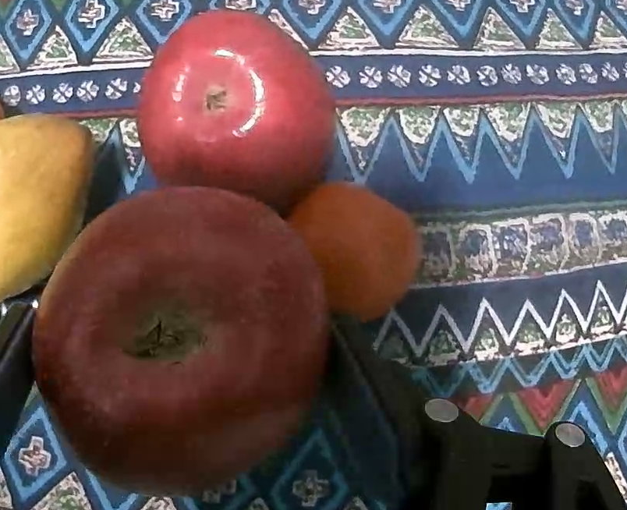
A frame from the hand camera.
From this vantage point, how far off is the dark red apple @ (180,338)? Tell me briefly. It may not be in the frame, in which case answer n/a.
Estimated at 8.2 centimeters.
